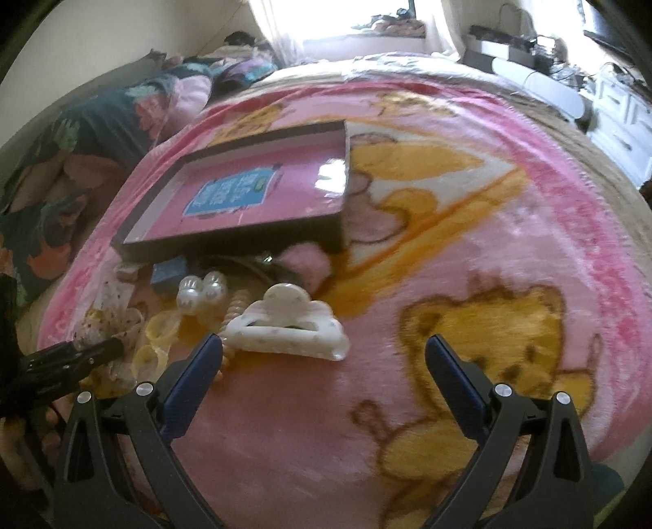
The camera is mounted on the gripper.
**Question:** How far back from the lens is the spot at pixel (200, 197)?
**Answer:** 31.3 centimetres

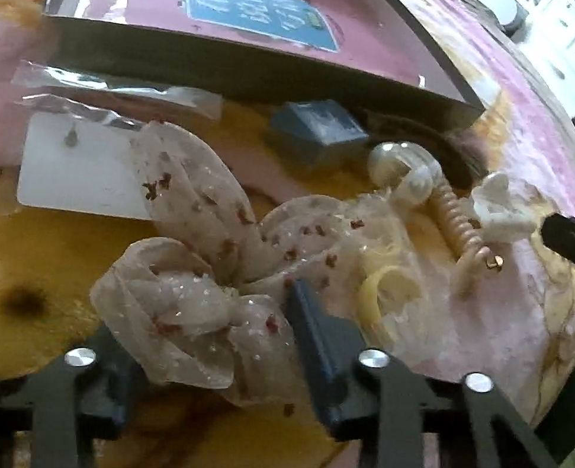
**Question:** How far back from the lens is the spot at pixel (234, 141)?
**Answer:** 17.0 centimetres

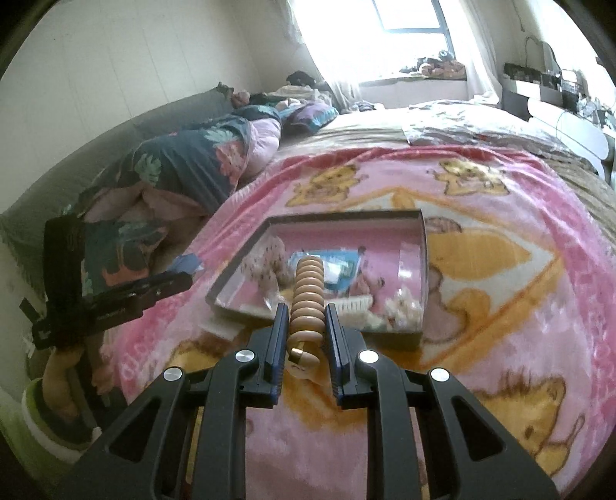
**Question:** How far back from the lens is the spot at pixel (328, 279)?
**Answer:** 32.8 centimetres

